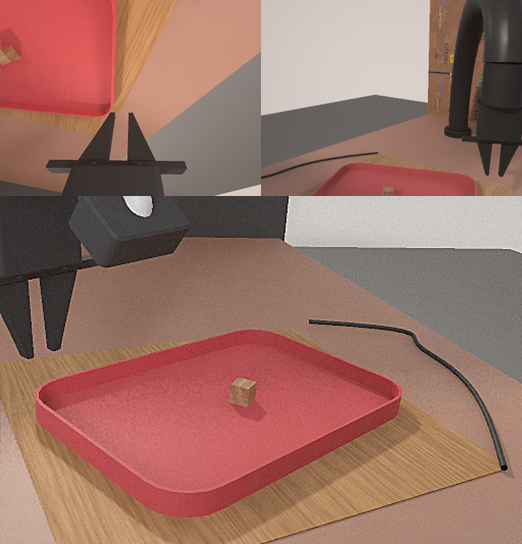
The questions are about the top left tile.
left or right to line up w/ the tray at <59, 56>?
Left.
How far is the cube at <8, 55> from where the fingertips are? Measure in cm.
Approximately 19 centimetres.
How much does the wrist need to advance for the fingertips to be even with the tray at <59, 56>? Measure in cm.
Approximately 9 centimetres.
